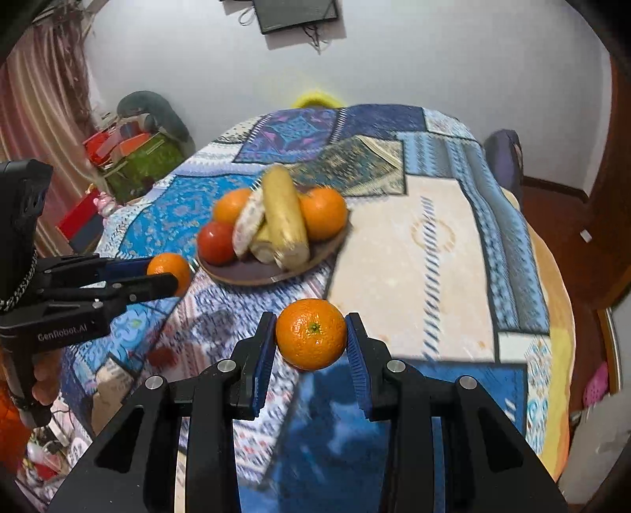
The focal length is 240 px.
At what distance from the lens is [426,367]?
0.559 feet

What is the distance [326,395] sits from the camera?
17.5cm

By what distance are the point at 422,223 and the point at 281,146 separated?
37.3cm

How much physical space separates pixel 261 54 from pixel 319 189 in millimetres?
1265

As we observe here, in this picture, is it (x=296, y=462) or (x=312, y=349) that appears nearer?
(x=312, y=349)

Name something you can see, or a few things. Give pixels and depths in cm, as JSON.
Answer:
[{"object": "small red fruit", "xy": [215, 243], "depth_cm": 25.7}, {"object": "patchwork cloth", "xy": [433, 236], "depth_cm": 25.4}, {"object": "brown plate", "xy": [244, 274], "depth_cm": 26.0}, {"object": "yellow corn cob", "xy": [284, 211], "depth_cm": 22.9}]

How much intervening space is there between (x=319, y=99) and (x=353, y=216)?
3.724 feet

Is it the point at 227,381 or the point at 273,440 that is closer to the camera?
the point at 227,381

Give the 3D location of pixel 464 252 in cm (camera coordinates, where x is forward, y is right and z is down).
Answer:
(23.0, 17.3, -1.0)

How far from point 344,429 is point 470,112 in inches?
58.72

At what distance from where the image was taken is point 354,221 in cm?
29.8

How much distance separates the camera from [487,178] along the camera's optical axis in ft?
1.06

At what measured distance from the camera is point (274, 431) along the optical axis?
159 mm

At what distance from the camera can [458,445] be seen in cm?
4.5

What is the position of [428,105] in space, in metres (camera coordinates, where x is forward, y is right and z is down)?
(0.990, 0.638, -0.832)

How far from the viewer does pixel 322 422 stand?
16.1cm

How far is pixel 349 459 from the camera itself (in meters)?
0.14

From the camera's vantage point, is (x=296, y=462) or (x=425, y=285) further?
(x=425, y=285)
